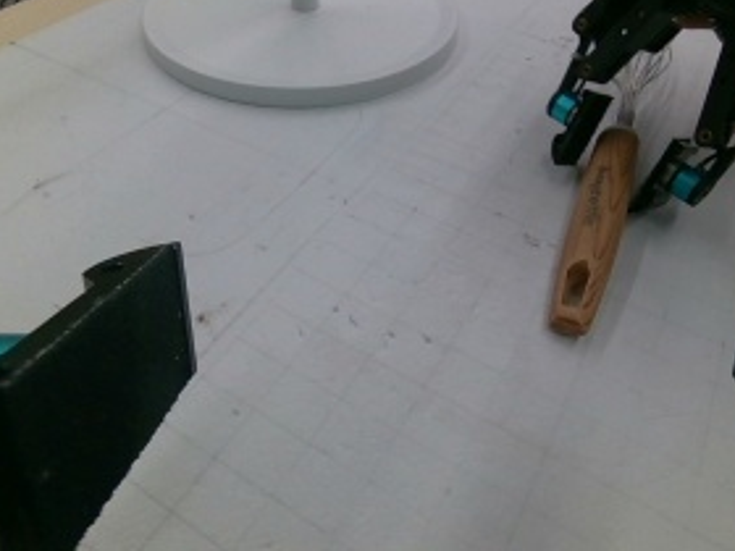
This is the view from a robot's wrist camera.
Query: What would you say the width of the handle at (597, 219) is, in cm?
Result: 2.1 cm.
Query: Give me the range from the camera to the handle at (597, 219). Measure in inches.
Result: 9.8 in.
